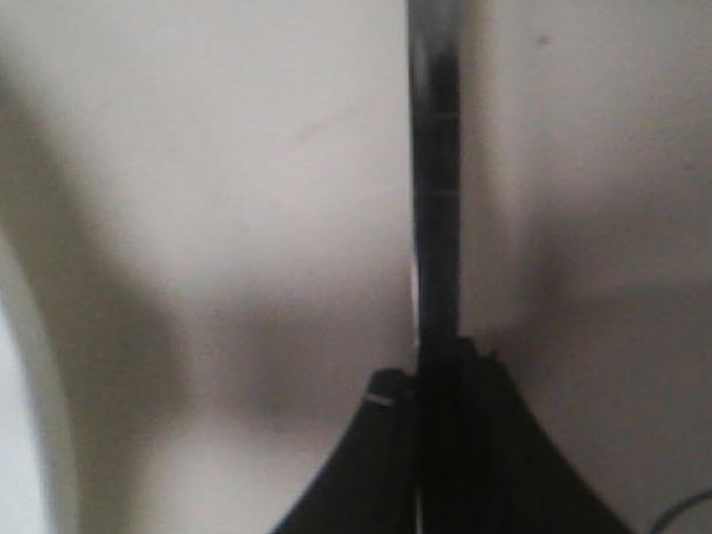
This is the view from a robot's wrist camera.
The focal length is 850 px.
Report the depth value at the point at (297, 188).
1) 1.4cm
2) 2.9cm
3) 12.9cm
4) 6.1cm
3) 12.9cm
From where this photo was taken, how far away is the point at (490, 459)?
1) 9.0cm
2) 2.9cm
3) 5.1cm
1) 9.0cm
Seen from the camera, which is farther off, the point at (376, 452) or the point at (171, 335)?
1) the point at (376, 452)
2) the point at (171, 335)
2) the point at (171, 335)
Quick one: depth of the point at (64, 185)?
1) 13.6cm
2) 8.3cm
1) 13.6cm
